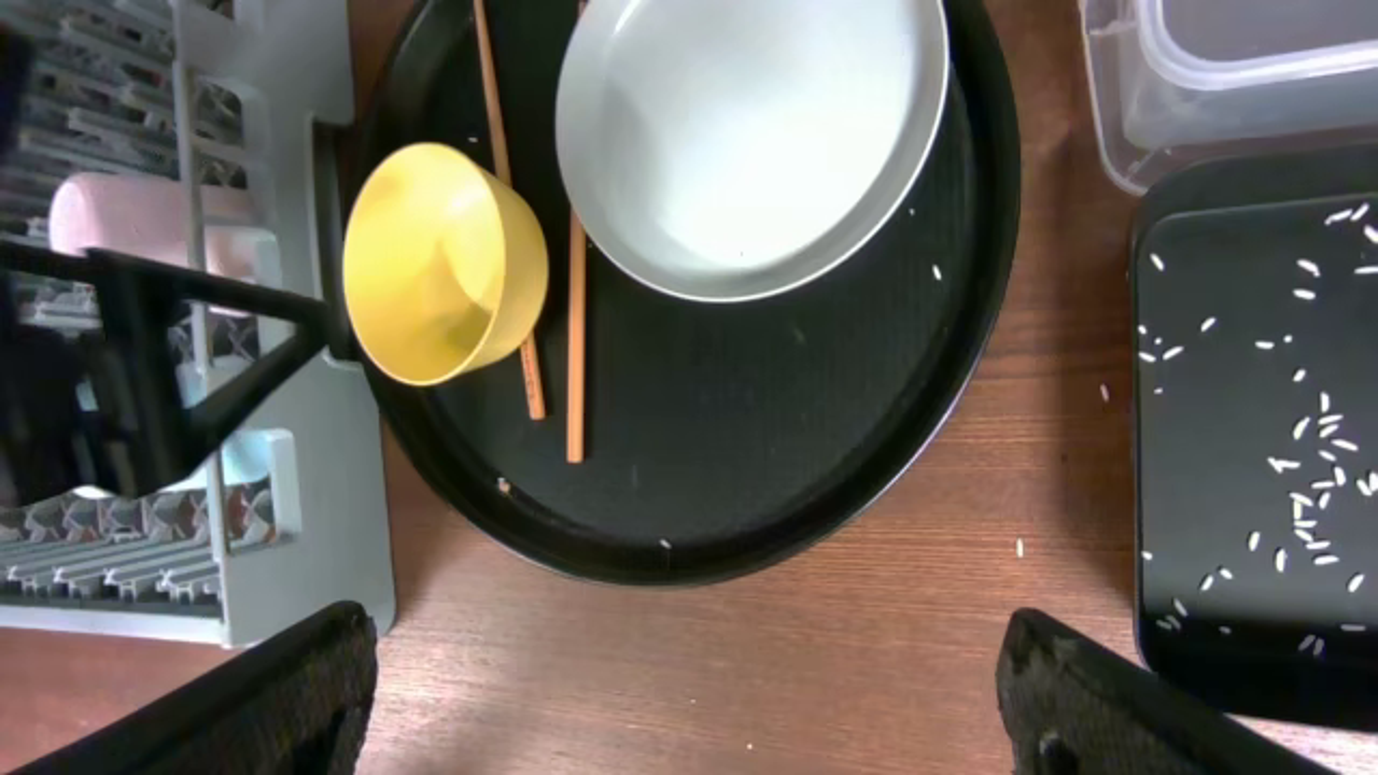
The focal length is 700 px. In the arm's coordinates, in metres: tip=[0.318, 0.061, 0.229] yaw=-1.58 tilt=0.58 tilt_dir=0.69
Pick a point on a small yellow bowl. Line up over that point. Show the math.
Small yellow bowl: at (446, 261)
Spot straight below the gripper: (885, 473)
Gap right in the picture ≈ -0.245 m
Gap up in the picture ≈ 0.108 m
Picture right, in the arm's axes = (cos(yaw), sin(yaw)) = (cos(-1.58), sin(-1.58)) = (-0.009, -1.000)
Picture up, in the arm's axes = (-sin(yaw), cos(yaw)) = (1.000, -0.009)
Move = gap right * picture right + gap up * picture up = -0.245 * (-0.009, -1.000) + 0.108 * (1.000, -0.009) = (0.110, 0.244) m
New position = tip + move = (0.318, 0.061) + (0.110, 0.244) = (0.428, 0.305) m
Distance to move = sqrt(0.110^2 + 0.244^2) = 0.268 m
Lined up already (within 0.02 m)? 0.268 >= 0.02, so no
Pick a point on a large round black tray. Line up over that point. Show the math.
Large round black tray: at (771, 401)
Spot straight below the gripper: (885, 473)
Gap right in the picture ≈ -0.054 m
Gap up in the picture ≈ 0.030 m
Picture right, in the arm's axes = (cos(yaw), sin(yaw)) = (cos(-1.58), sin(-1.58)) = (-0.009, -1.000)
Picture up, in the arm's axes = (-sin(yaw), cos(yaw)) = (1.000, -0.009)
Move = gap right * picture right + gap up * picture up = -0.054 * (-0.009, -1.000) + 0.030 * (1.000, -0.009) = (0.030, 0.054) m
New position = tip + move = (0.318, 0.061) + (0.030, 0.054) = (0.348, 0.115) m
Distance to move = sqrt(0.030^2 + 0.054^2) = 0.062 m
Lined up already (within 0.02 m)? 0.062 >= 0.02, so no
